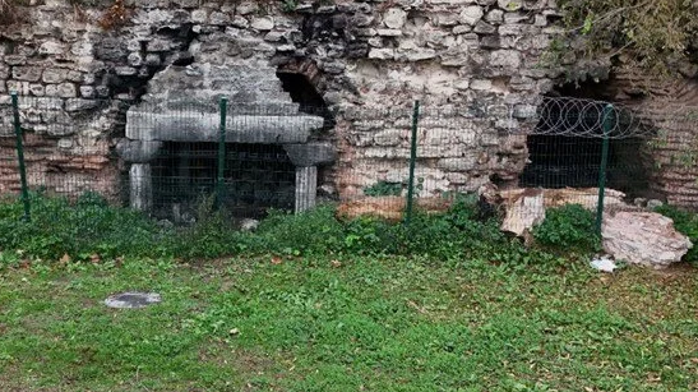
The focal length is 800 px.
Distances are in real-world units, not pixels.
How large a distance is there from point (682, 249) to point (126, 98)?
584 centimetres

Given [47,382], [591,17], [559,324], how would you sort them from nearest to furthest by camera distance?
[47,382] < [559,324] < [591,17]

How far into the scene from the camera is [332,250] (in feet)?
25.7

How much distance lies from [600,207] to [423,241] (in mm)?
1769

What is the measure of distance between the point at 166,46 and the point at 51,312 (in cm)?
341

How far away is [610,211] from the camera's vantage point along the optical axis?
27.3 ft

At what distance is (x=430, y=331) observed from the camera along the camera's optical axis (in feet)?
20.1

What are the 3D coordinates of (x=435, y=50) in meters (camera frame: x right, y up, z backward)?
(0.94, 1.59, -8.76)

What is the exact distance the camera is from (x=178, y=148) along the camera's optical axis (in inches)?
353

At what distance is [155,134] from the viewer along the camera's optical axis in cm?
837

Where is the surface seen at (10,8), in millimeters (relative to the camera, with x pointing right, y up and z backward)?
(-3625, 2010, -8296)

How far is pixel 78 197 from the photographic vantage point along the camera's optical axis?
860cm

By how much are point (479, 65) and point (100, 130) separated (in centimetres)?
420

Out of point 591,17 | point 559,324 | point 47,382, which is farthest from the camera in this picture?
point 591,17

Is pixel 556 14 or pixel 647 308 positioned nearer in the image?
pixel 647 308

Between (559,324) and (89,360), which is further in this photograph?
(559,324)

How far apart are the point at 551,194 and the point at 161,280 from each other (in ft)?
13.6

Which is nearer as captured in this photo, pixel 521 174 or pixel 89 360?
pixel 89 360

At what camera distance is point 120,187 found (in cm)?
876

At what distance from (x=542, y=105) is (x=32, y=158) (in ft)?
18.8

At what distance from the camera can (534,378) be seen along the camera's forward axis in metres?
5.50

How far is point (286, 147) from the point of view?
8.66 m

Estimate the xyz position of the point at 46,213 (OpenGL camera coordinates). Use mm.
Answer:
(-3061, -182, -7901)
